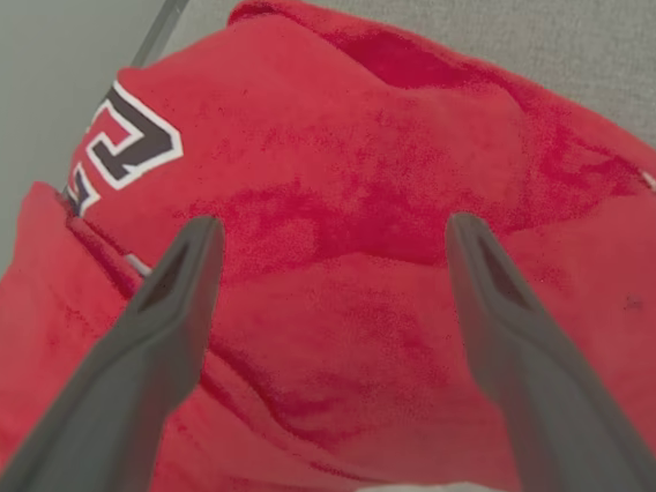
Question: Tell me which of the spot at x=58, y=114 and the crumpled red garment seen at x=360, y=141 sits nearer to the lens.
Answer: The crumpled red garment seen at x=360, y=141, I think.

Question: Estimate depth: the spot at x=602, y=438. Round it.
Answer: Maybe 6 centimetres.

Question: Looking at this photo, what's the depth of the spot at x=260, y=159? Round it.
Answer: I'd say 17 centimetres.

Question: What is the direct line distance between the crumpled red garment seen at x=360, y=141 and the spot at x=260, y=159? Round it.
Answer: 3 centimetres

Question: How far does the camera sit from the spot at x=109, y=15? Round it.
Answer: Roughly 57 centimetres from the viewpoint.

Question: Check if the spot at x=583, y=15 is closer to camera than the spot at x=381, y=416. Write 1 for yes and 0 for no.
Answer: 0

